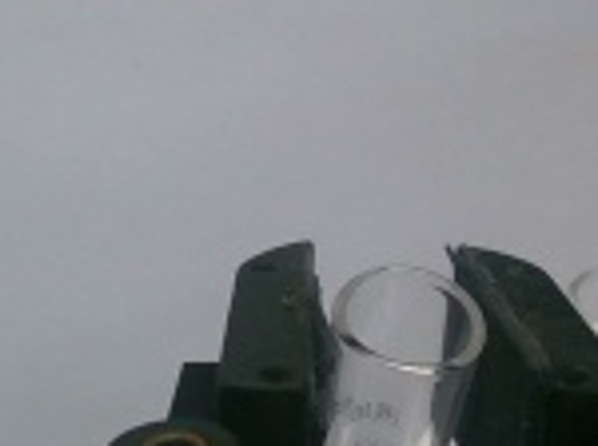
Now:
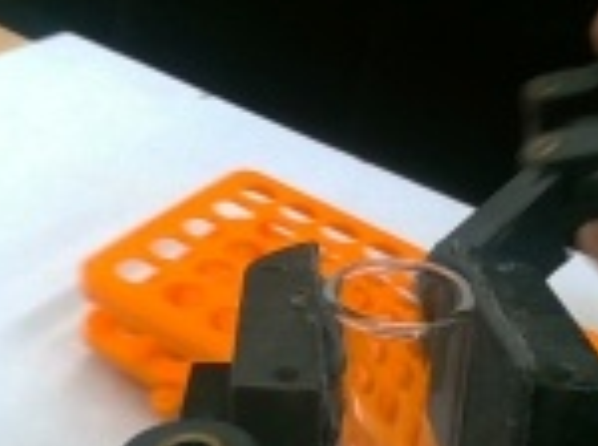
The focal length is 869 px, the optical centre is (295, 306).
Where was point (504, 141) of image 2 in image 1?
out of view
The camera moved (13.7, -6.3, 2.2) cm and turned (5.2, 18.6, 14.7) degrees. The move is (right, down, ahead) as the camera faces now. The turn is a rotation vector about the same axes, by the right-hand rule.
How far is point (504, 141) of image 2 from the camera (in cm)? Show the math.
Match in image 1: out of view, so can't triangulate
Depth ≈ 111.0 cm
